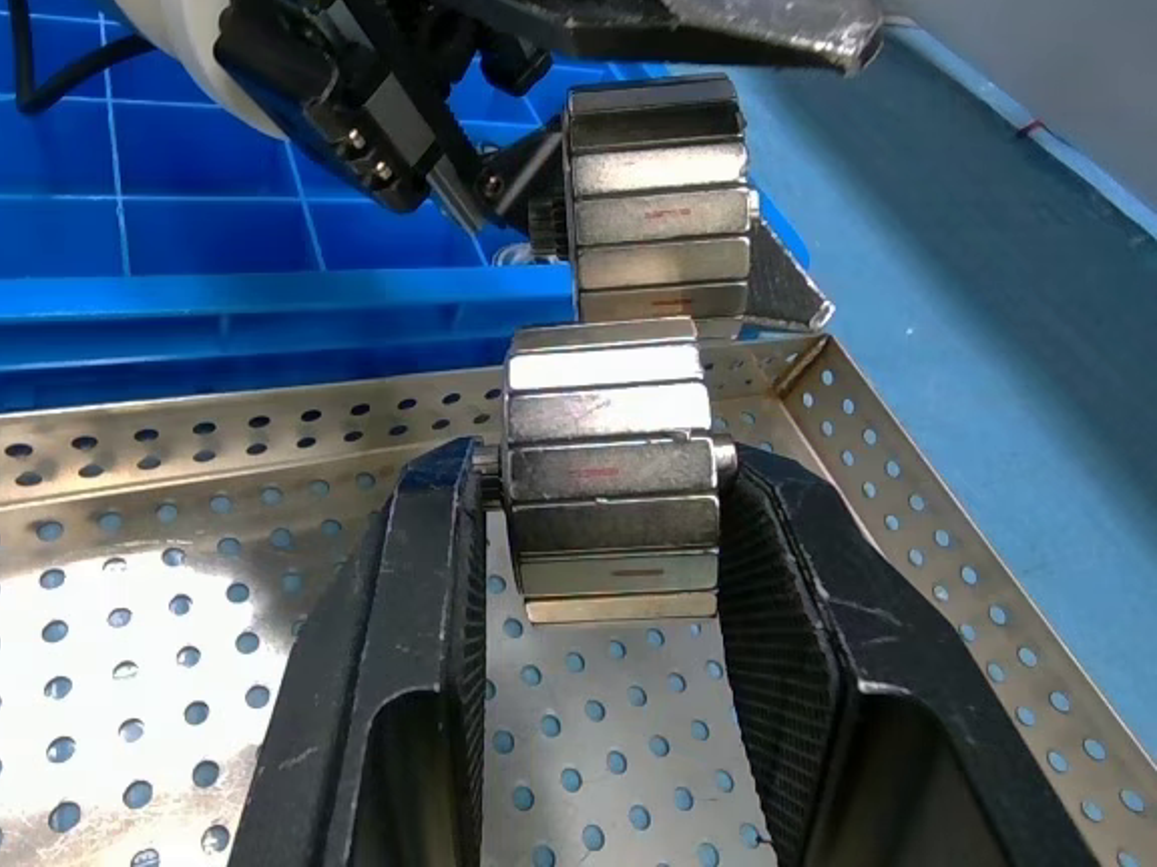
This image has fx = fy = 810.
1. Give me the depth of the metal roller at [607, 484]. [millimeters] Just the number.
82
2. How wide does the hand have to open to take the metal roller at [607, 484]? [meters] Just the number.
0.025
